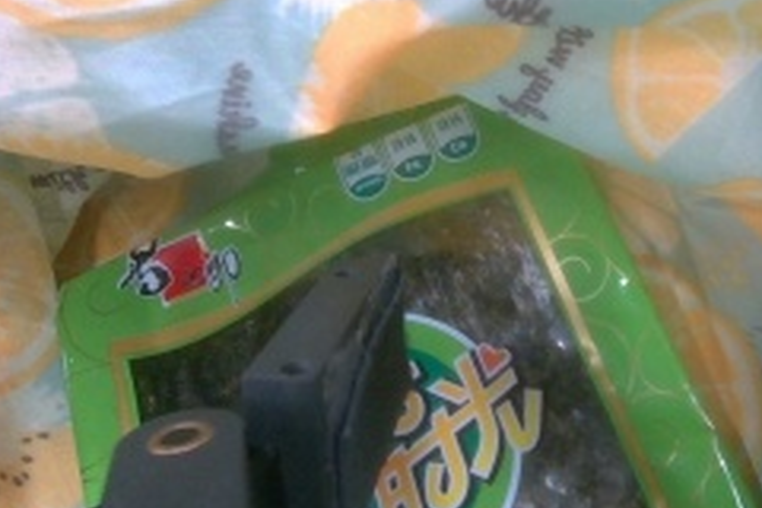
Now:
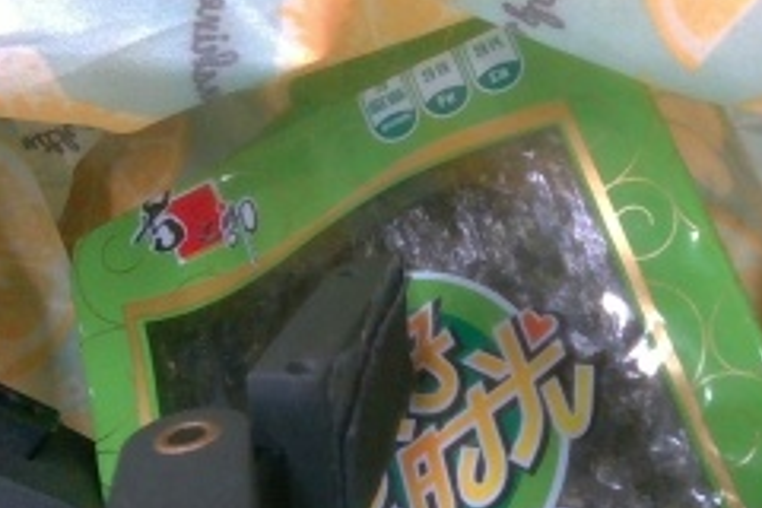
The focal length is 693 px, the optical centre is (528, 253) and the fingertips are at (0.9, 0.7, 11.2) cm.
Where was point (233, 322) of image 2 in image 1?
[212, 358]
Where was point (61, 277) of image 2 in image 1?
[53, 307]
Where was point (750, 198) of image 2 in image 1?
[679, 257]
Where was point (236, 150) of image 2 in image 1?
[218, 206]
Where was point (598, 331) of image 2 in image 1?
[545, 361]
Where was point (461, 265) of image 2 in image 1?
[426, 306]
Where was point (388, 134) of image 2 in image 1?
[362, 194]
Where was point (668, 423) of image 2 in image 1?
[604, 435]
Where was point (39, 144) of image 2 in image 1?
[52, 182]
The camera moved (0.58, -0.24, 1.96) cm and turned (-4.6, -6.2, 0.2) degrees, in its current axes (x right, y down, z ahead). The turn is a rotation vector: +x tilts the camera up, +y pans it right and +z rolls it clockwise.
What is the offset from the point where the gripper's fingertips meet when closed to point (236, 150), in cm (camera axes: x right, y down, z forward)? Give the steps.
Match in image 1: (218, 206)
Lens distortion: small
Without the rotation = (218, 206) rotated by (4.6, 6.2, -0.2) degrees = (302, 154)
Parallax in x = 302 - 236 = 66 px
Pixels from centre = 302 - 528 = -226 px
Depth = (focal length × move right - pixels from centre × move ahead) / parallax = (693 × 0.58 - (-226) × 1.96) / 66 = (401.94 - (-442.96)) / 66 = 844.9 / 66 = 12.8 cm
Right of the camera = (x - centre x) × depth / focal length = (236 - 528) × 12.8 / 693 = -5.4 cm
Down from the camera = (y - centre y) × depth / focal length = (150 - 253) × 12.8 / 693 = -1.9 cm
From the fingertips = (right, down, depth) - fingertips = (-5.4, -1.9, 12.8) - (0.9, 0.7, 11.2) = (-6.3, -2.6, 1.6) cm
Would the fingertips close on that exact spot? no
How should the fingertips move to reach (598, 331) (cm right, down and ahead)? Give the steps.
Match in image 1: (545, 361)
Lens distortion: small
Without the rotation = (545, 361) rotated by (4.6, 6.2, -0.2) degrees = (620, 305)
Parallax in y = 305 - 331 = -26 px
Pixels from centre = 305 - 253 = 52 px
Depth = (focal length × move down - pixels from centre × move ahead) / parallax = (693 × (-0.24) - 52 × 1.96) / (-26) = (-166.32 - 101.92) / (-26) = -268.24 / (-26) = 10.3 cm
Right of the camera = (x - centre x) × depth / focal length = (598 - 528) × 10.3 / 693 = 1.0 cm
Down from the camera = (y - centre y) × depth / focal length = (331 - 253) × 10.3 / 693 = 1.2 cm
From the fingertips = (right, down, depth) - fingertips = (1.0, 1.2, 10.3) - (0.9, 0.7, 11.2) = (0.1, 0.5, -0.9) cm
Would the fingertips close on that exact spot? yes
